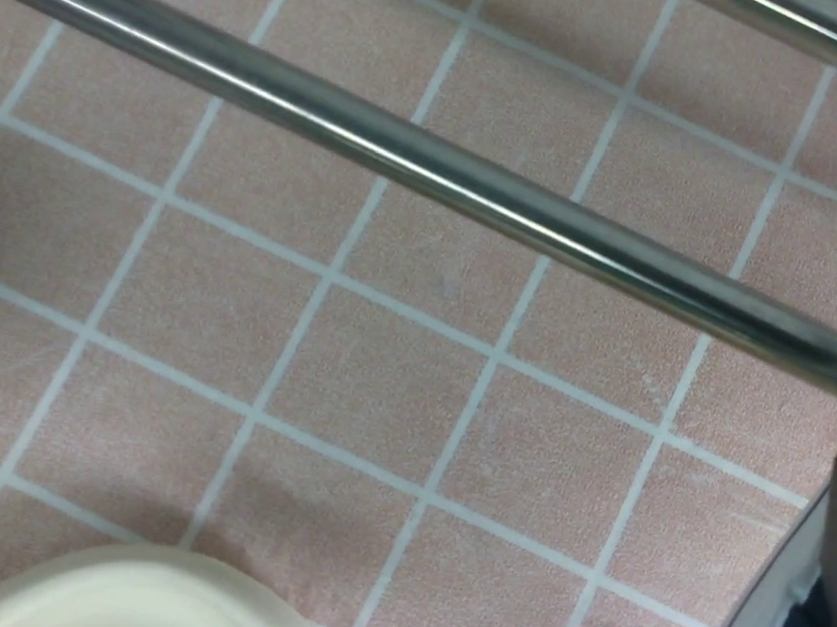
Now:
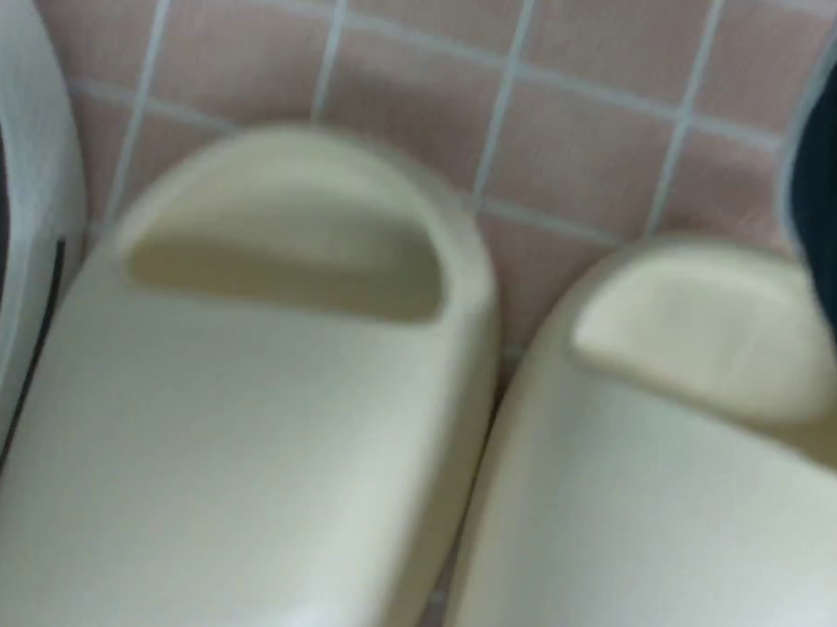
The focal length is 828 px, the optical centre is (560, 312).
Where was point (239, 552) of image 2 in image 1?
out of view
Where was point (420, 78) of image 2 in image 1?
[327, 494]
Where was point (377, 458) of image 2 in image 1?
out of view
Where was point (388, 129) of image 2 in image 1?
[279, 546]
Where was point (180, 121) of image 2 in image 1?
[43, 503]
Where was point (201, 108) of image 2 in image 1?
[72, 492]
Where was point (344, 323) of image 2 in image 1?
out of view
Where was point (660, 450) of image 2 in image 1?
out of view
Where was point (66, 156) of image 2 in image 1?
out of view
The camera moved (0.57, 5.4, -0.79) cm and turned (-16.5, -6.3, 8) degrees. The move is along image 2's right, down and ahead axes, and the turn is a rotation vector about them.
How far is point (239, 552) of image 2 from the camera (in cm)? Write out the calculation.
In image 1: out of view, so can't triangulate
Depth ~ 16.7 cm
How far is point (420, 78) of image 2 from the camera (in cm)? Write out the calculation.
In image 1: (327, 494)
Lens distortion: small
Without the rotation = (327, 494) rotated by (16.5, 6.3, -8) degrees = (437, 275)
Parallax in y = 275 - 78 = 197 px
Pixels from centre = 275 - 312 = -37 px
Depth = (focal length * move down - pixels from centre * move ahead) / parallax = (828 * 5.4 - (-37) * (-0.79)) / 197 = (4471.2 - 29.23) / 197 = 4441.97 / 197 = 22.5 cm
